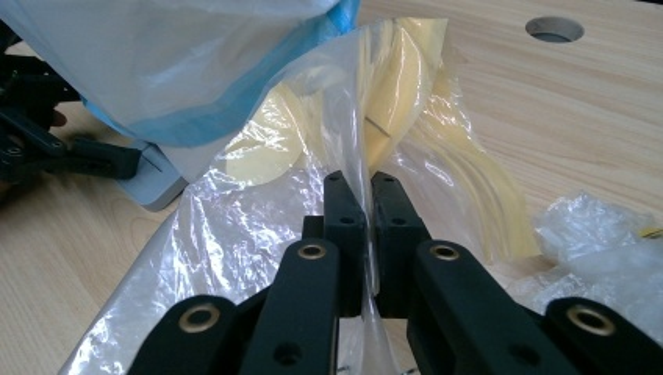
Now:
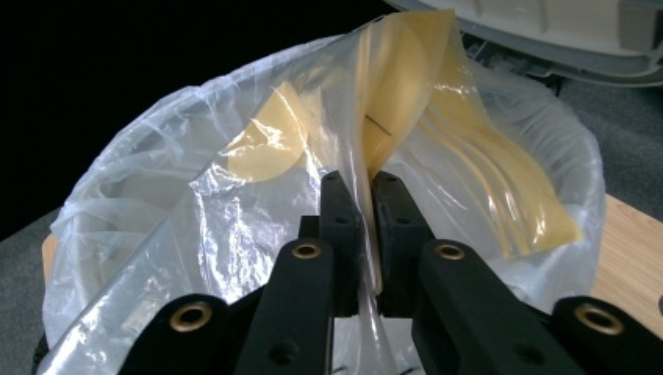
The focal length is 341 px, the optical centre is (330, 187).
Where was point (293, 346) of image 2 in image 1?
on the gripper
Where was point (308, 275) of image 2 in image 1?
on the gripper
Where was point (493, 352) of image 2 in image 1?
on the gripper
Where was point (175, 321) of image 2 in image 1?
on the gripper
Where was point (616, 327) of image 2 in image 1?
on the gripper
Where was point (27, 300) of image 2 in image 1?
out of view
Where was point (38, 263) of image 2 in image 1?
out of view
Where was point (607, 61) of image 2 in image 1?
out of view
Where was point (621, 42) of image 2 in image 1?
out of view
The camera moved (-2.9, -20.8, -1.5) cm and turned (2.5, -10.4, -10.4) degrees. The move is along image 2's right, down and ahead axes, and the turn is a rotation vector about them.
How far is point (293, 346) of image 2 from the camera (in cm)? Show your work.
In image 1: it moves with the camera, so can't triangulate
Depth by eye ≈ 4.9 cm
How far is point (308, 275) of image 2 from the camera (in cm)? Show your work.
In image 1: it moves with the camera, so can't triangulate
Depth by eye ≈ 6.4 cm
